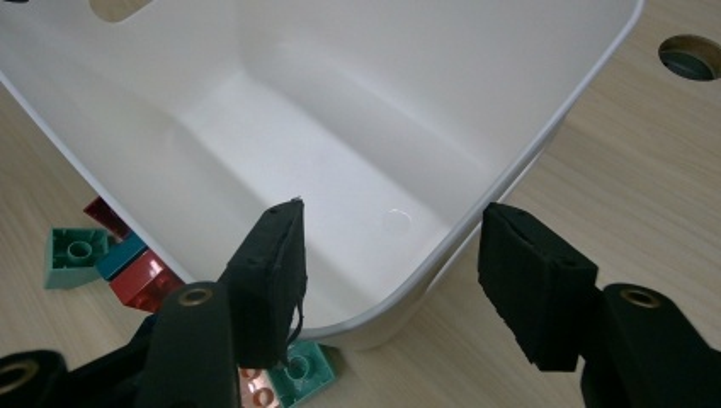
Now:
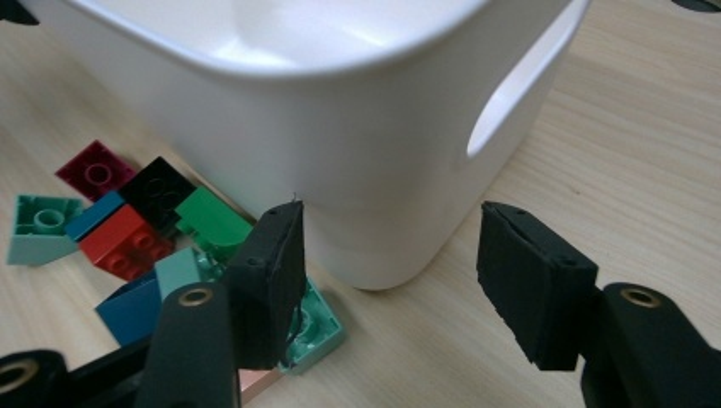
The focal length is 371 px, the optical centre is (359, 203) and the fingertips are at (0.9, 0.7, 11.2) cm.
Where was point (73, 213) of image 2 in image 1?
[101, 246]
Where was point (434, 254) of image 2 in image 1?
[417, 307]
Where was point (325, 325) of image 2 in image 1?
[321, 371]
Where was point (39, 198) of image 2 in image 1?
[70, 230]
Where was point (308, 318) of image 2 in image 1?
[306, 362]
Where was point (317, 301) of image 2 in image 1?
[314, 347]
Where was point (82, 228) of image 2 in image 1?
[112, 268]
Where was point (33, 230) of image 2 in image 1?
[66, 262]
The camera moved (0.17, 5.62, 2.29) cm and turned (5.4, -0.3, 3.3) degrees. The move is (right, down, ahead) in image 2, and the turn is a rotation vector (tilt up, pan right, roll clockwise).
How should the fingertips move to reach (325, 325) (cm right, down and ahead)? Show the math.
Match in image 1: (321, 371)
Lens distortion: small
With the camera's turn undone = (321, 371) rotated by (-5.4, 0.3, -3.3) degrees = (332, 417)
Shift in y = 417 - 325 = 92 px
Pixels from centre = 417 - 203 = 214 px
Depth = (focal length * move down - pixels from centre * move ahead) / shift = (371 * 5.62 - 214 * 2.29) / 92 = (2085.02 - 490.06) / 92 = 1594.96 / 92 = 17.3 cm
Right of the camera = (x - centre x) * depth / focal length = (325 - 359) * 17.3 / 371 = -1.6 cm
Down from the camera = (y - centre y) * depth / focal length = (325 - 203) * 17.3 / 371 = 5.7 cm
From the fingertips = (right, down, depth) - fingertips = (-1.6, 5.7, 17.3) - (0.9, 0.7, 11.2) = (-2.5, 5.0, 6.1) cm
Would closing now pinch that exact spot? no
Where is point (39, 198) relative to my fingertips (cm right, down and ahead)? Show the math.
Match in image 1: (70, 230)
Lens distortion: small
With the camera's turn undone = (70, 230) rotated by (-5.4, 0.3, -3.3) degrees = (72, 282)
Shift in y = 282 - 198 = 84 px
Pixels from centre = 282 - 203 = 79 px
Depth = (focal length * move down - pixels from centre * move ahead) / shift = (371 * 5.62 - 79 * 2.29) / 84 = (2085.02 - 180.91) / 84 = 1904.11 / 84 = 22.7 cm
Right of the camera: about -19.8 cm
Down from the camera: about -0.3 cm
From the fingertips = (right, down, depth) - fingertips = (-19.8, -0.3, 22.7) - (0.9, 0.7, 11.2) = (-20.7, -1.0, 11.5) cm
Would closing now pinch that exact spot? no
